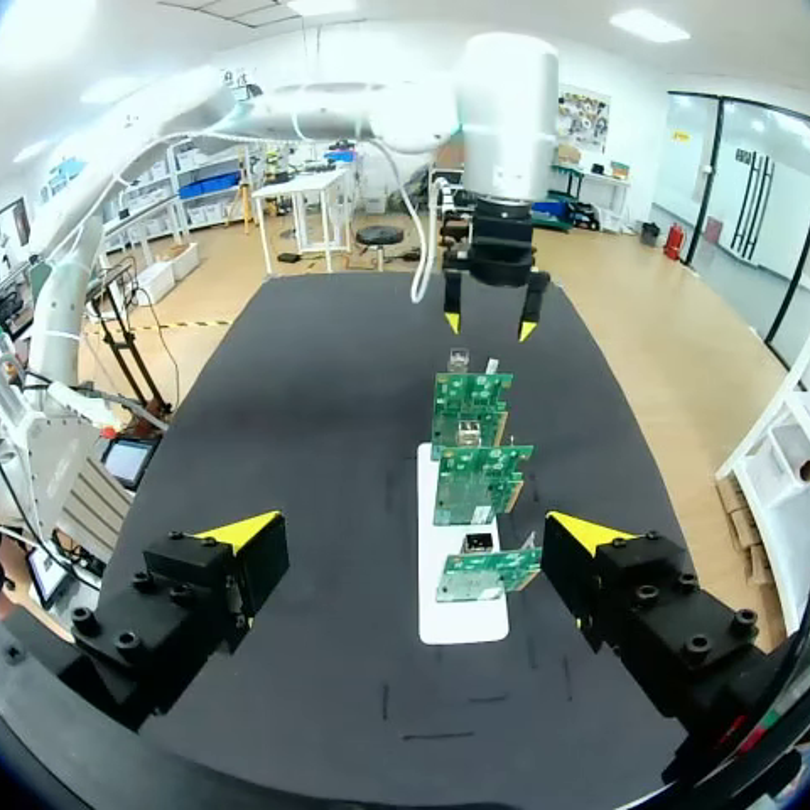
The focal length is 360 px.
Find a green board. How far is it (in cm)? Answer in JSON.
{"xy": [478, 488], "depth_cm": 27.7}
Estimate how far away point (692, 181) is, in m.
2.91
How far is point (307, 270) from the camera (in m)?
2.57
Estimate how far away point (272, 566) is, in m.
0.09
